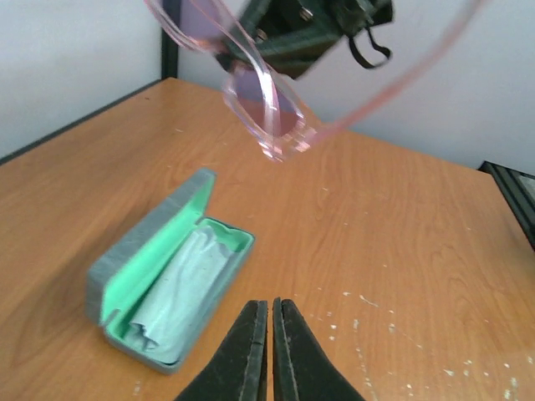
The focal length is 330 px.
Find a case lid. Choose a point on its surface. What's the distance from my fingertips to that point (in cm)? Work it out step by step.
Where the fingertips would meet: pixel (269, 321), depth: about 9.5 cm
Case lid: pixel (115, 279), depth: about 22.2 cm
Forward = object depth - fingertip depth = 22.2 - 9.5 = 12.7 cm
Right of the fingertips: about -10.3 cm
Down from the fingertips: about 1.8 cm
Straight-line distance = sqrt(forward^2 + right^2 + down^2) = sqrt(12.7^2 + (-10.3)^2 + 1.8^2) = 16.5 cm
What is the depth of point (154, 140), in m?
0.505
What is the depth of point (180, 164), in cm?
47.0
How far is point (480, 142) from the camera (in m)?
0.671
